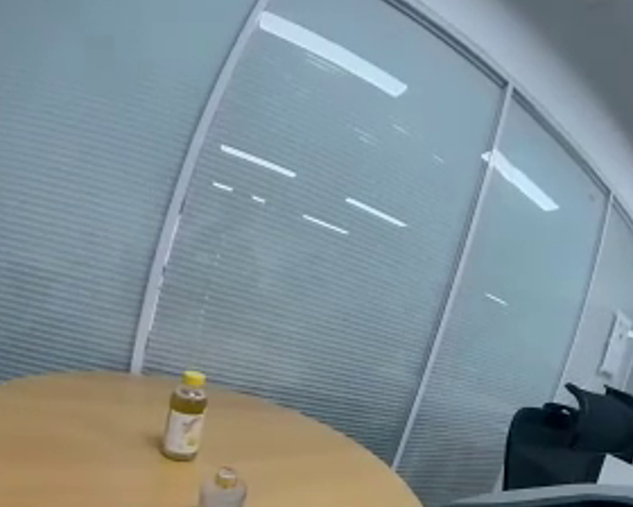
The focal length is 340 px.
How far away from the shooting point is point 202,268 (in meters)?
1.09

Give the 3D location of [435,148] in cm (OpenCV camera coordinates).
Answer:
(47.2, -44.8, 138.3)

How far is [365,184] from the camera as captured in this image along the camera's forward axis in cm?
127.8

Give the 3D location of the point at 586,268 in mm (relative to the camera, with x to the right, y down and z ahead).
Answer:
(1672, 1, 1779)

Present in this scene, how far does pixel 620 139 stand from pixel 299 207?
2.43 m

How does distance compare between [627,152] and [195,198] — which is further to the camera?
[627,152]

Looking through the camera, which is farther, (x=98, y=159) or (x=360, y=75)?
(x=360, y=75)

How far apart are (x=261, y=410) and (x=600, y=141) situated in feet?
8.32

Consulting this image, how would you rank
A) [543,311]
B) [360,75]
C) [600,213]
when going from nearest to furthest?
[360,75] < [543,311] < [600,213]

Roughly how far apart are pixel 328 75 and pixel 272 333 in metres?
0.94

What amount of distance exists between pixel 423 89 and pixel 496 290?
37.49 inches

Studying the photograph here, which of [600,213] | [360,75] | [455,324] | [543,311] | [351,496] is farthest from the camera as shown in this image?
[600,213]

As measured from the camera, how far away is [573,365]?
1761mm

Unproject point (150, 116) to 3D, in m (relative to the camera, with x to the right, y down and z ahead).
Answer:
(-0.512, -0.439, 1.053)

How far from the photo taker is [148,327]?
102.2 cm

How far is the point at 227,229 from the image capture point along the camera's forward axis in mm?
1122

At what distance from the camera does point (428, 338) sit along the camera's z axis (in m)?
1.36

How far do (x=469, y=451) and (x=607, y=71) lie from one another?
8.658 ft

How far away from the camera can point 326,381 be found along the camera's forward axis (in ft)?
3.98

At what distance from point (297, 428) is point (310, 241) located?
2.062 ft

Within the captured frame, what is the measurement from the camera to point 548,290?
1635 mm

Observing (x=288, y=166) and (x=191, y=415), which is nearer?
(x=191, y=415)

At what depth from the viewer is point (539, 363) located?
5.349 feet
